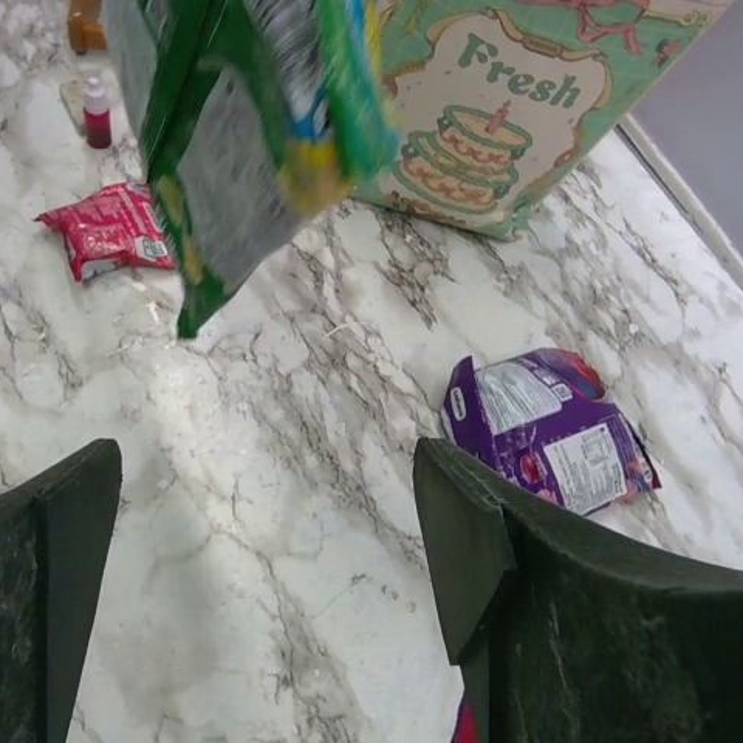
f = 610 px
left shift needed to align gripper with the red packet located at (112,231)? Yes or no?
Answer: yes
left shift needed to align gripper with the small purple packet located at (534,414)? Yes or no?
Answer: no
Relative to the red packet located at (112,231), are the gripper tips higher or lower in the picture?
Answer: lower
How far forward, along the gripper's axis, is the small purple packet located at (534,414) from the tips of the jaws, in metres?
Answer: 0.147 metres
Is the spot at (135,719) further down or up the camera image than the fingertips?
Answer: down
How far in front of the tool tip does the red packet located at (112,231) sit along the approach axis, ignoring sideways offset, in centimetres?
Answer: 27.8 centimetres
